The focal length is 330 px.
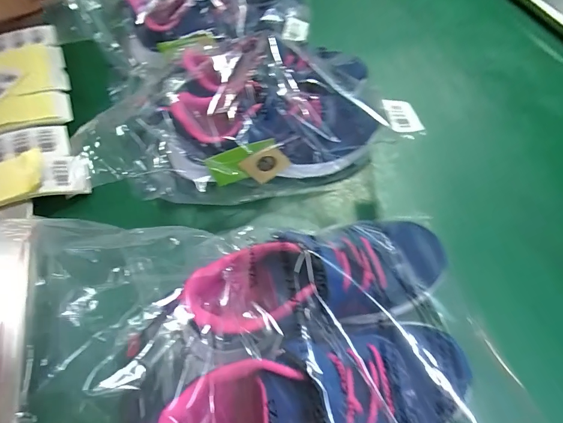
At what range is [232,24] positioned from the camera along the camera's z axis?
0.458 m

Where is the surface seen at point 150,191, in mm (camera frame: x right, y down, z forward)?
(-122, -19, 312)

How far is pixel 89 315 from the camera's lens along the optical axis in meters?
0.196

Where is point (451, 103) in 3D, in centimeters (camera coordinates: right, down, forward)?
(22.9, -14.7, 45.3)

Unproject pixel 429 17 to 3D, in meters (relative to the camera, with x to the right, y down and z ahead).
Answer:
(0.259, -0.340, 0.586)

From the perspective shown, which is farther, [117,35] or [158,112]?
[117,35]

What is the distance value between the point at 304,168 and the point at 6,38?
0.472m

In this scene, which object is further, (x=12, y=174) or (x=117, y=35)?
(x=117, y=35)

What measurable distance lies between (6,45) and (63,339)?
49.7 cm

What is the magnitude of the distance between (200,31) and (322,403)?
1.472 feet

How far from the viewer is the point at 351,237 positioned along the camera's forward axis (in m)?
0.297

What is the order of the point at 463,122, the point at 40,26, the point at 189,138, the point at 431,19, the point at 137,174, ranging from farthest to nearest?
the point at 431,19 > the point at 40,26 > the point at 463,122 > the point at 189,138 > the point at 137,174

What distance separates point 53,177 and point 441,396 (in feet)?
1.361

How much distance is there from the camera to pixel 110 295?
0.667 feet

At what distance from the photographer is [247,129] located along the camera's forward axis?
33.3 cm

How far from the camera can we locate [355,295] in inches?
10.40

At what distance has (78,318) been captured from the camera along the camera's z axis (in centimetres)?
19.3

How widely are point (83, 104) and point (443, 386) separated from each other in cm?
49.1

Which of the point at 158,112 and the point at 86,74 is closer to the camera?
the point at 158,112

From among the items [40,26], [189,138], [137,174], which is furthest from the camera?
[40,26]

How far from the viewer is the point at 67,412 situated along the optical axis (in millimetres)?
179

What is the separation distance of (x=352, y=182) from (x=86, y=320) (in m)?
0.295

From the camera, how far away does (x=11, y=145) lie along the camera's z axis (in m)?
0.389
